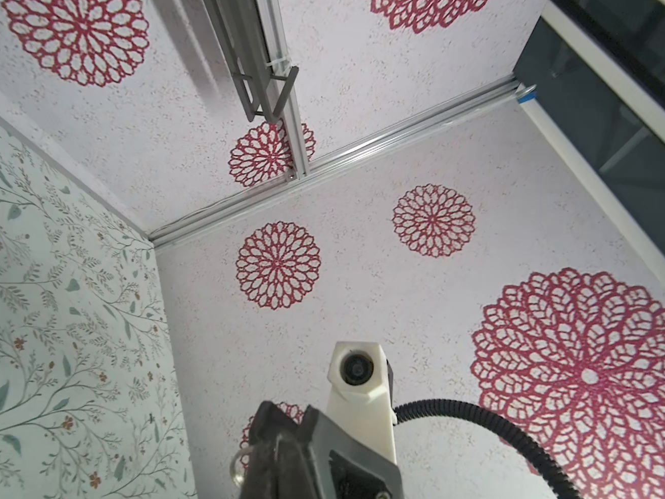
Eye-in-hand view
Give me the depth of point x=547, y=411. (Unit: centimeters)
66.3 centimeters.
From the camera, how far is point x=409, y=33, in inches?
26.8 inches.
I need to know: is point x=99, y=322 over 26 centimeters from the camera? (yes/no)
Yes.
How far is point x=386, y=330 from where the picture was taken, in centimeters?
72.4 centimeters.
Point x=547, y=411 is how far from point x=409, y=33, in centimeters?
68.7 centimeters.
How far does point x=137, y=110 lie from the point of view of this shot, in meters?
0.550 meters.
